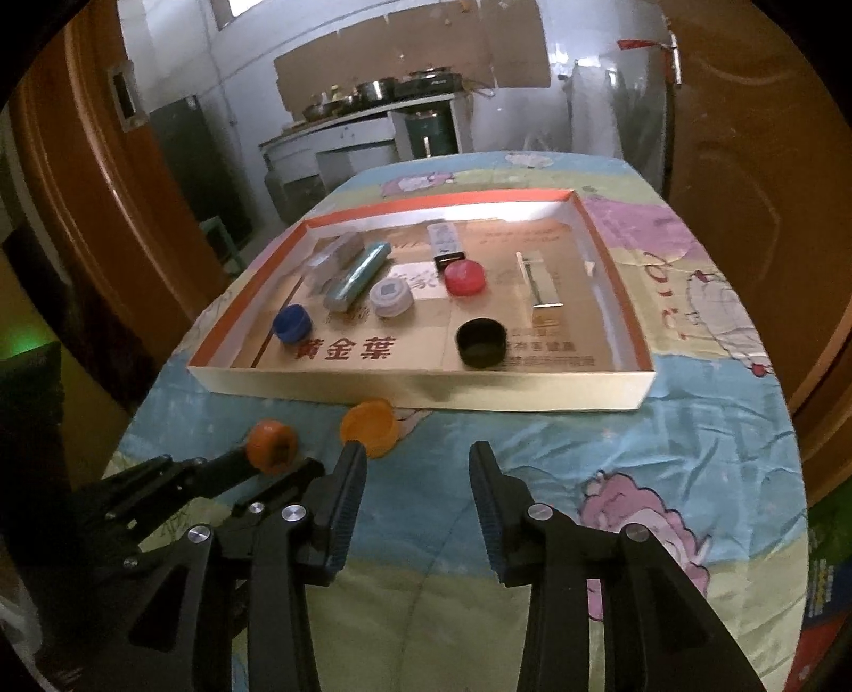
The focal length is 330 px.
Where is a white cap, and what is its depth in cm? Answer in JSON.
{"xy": [392, 296], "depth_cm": 22.4}
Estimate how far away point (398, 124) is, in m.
1.365
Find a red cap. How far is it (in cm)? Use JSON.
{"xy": [466, 274], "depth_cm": 22.2}
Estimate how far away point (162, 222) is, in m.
0.249
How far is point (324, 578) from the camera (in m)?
0.064
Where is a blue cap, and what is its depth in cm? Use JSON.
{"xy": [291, 325], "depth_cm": 23.3}
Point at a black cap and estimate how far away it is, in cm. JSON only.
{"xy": [480, 339], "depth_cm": 18.7}
